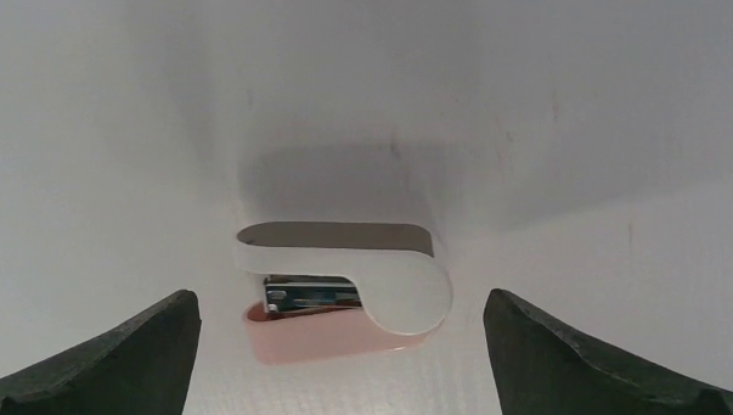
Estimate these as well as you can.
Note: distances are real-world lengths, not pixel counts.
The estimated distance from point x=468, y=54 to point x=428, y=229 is 5.5 centimetres.
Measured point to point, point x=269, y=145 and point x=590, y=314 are 12.0 centimetres apart.
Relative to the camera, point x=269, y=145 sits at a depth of 16.8 centimetres.
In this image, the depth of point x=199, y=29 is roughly 16.0 centimetres.
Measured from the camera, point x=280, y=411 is 19.2 centimetres away.
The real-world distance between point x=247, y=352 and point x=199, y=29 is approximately 11.0 centimetres.
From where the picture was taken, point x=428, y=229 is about 17.1 centimetres away.
